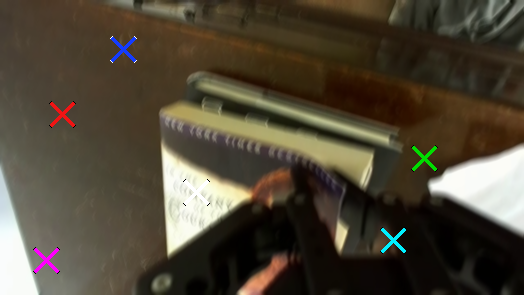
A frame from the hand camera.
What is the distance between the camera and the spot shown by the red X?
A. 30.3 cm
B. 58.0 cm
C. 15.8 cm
A. 30.3 cm
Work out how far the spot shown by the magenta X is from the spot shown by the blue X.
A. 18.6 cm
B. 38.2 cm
B. 38.2 cm
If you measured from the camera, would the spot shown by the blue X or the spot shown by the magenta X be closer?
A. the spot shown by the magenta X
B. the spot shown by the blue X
B. the spot shown by the blue X
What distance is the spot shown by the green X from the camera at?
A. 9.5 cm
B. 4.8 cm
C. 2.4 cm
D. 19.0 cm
D. 19.0 cm
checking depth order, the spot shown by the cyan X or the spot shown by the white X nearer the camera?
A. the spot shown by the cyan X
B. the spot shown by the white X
A. the spot shown by the cyan X
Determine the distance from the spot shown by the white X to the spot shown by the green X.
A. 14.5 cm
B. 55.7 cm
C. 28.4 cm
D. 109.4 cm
A. 14.5 cm
